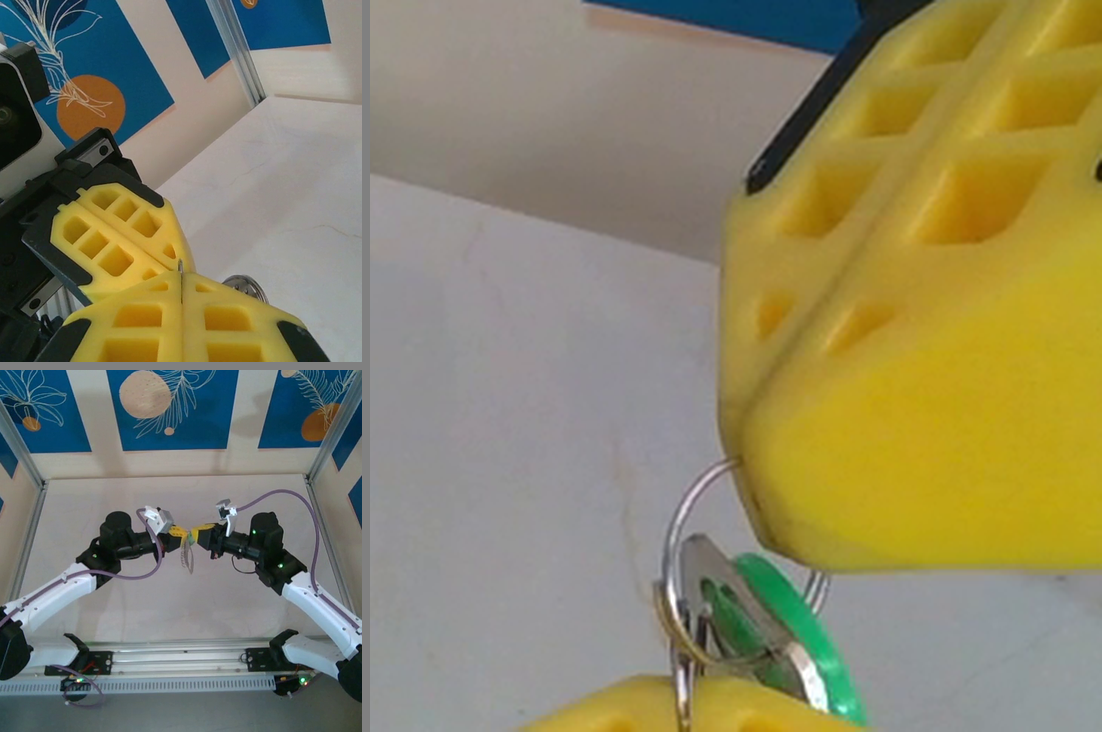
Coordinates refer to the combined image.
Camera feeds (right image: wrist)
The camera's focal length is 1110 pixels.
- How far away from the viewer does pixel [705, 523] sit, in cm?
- 52.0 cm
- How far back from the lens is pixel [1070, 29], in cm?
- 10.4 cm
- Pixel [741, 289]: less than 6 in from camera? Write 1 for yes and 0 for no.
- 1
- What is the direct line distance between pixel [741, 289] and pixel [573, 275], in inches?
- 22.8 in
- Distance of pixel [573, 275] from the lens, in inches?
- 26.5 in
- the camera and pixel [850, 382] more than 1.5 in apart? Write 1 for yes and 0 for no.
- 1
